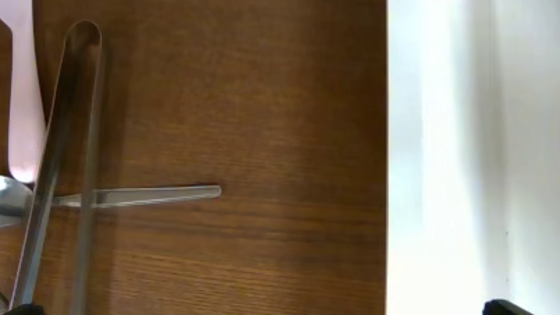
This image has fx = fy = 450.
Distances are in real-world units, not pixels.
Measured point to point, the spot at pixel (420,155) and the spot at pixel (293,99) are 8.6 centimetres apart.
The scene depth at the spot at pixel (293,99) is 26.2 centimetres.
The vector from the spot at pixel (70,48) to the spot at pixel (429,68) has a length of 21.2 centimetres.
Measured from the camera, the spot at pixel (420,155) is 20.4 centimetres away.
